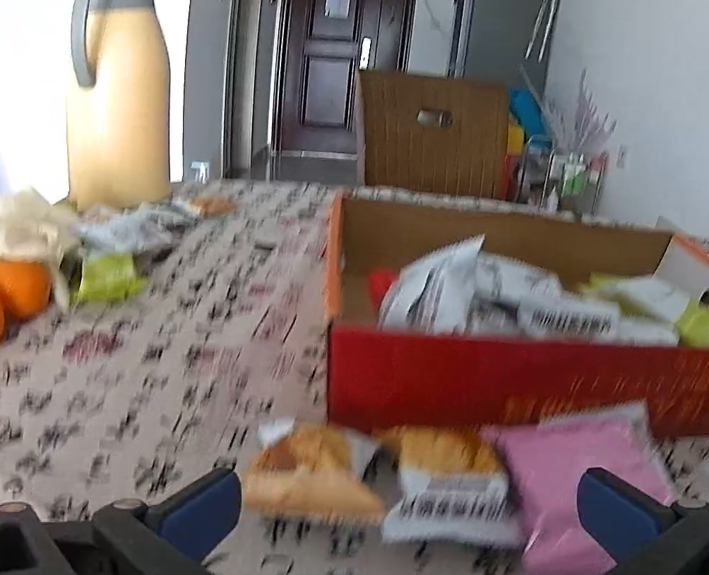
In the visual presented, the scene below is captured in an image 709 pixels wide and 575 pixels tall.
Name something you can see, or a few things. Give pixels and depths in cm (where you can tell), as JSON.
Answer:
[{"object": "red cardboard box", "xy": [556, 378], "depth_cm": 24.2}, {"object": "yellow thermos jug", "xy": [115, 85], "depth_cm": 53.8}, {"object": "pink packet", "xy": [570, 479]}]

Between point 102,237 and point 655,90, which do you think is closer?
point 102,237

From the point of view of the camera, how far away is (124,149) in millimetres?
575

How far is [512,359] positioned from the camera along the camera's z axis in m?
0.236

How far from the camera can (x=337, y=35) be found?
4410 mm

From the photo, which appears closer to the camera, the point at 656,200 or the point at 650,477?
the point at 650,477

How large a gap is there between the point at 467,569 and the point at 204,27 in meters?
3.091

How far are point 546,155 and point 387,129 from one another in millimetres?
1212

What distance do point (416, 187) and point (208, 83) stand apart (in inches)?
86.62

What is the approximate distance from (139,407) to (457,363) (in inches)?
6.96

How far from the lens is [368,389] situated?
24.3cm

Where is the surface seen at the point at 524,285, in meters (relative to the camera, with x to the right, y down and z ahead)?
(0.100, -0.002, 0.302)

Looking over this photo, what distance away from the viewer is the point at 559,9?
2624 mm

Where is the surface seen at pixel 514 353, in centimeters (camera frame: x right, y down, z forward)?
(7.3, 3.0, 23.4)

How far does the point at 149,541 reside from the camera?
7.6cm

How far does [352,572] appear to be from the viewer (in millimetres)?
189

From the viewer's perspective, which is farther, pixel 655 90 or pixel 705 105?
pixel 655 90

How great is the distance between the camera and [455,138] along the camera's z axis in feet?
4.086
